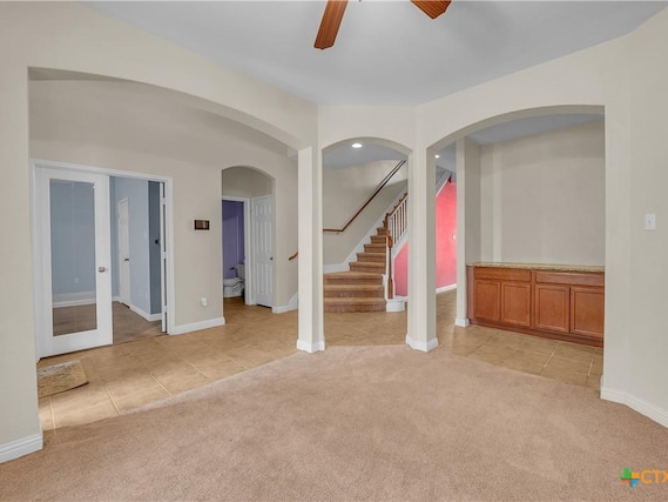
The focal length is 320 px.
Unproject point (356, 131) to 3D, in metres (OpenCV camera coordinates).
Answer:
(0.26, -1.37, 3.68)

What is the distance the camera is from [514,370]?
3.04 m

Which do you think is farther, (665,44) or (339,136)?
(339,136)

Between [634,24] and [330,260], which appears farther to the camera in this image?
[330,260]

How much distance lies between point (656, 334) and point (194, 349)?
4225 millimetres

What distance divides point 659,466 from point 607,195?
1.83 metres

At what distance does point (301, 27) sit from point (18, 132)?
1881 mm

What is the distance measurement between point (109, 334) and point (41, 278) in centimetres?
96

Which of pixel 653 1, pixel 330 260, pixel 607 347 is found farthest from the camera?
pixel 330 260

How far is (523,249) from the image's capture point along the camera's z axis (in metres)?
4.75

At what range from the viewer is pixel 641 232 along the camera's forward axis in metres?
2.28

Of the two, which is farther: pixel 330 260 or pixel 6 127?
pixel 330 260

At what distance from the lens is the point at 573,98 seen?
259 centimetres

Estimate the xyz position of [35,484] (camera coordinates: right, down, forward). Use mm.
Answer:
(-1521, 1195, 1702)

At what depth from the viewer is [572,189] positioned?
14.0 feet

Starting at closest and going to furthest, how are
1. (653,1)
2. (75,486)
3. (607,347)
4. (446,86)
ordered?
(75,486) → (653,1) → (607,347) → (446,86)

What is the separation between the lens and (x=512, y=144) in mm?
4770

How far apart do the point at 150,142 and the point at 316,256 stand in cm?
258

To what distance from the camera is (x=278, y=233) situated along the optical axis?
5754 millimetres

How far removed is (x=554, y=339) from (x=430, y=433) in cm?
290

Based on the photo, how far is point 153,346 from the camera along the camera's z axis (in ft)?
12.9

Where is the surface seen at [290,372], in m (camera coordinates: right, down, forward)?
(-0.41, 1.15, 3.09)

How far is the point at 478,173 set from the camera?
5017mm
